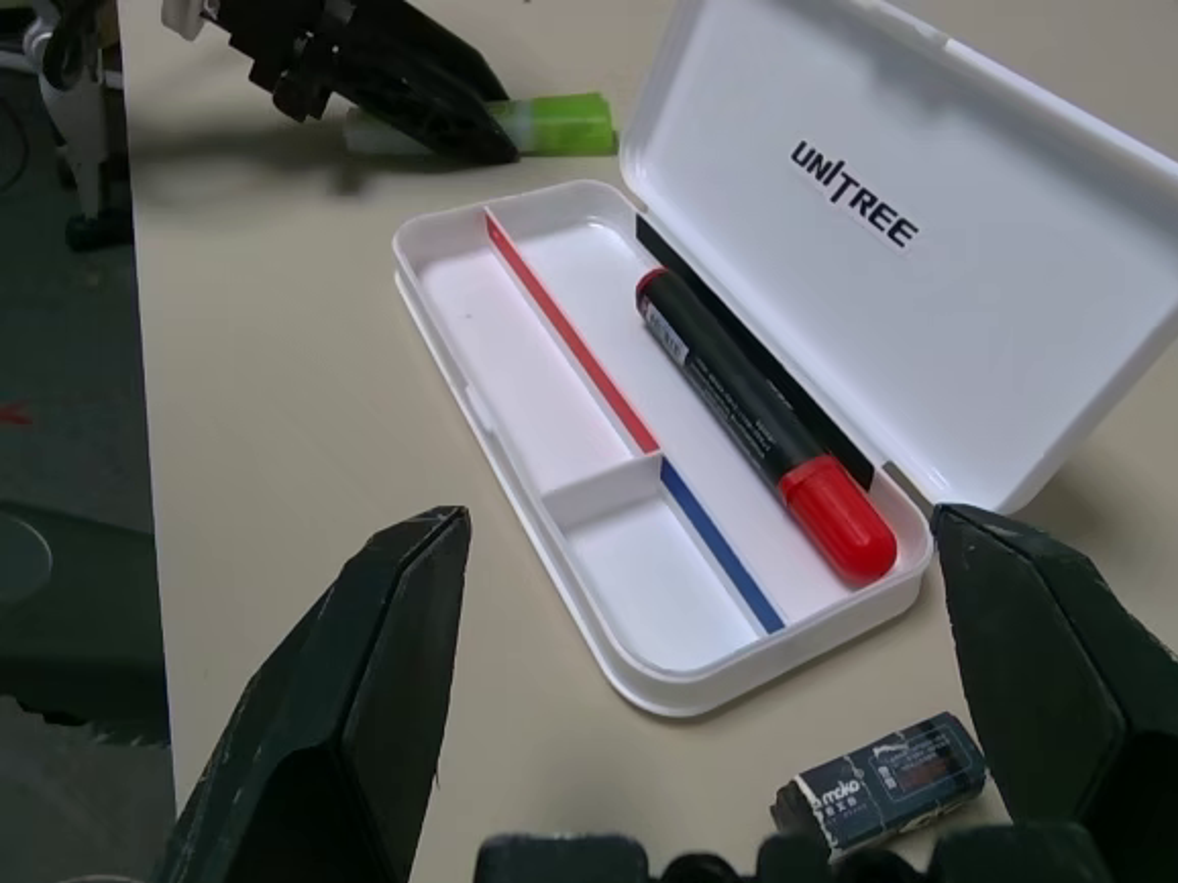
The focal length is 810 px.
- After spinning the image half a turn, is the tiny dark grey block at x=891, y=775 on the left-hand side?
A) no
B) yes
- B
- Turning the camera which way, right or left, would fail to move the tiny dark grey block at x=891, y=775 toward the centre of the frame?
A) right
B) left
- B
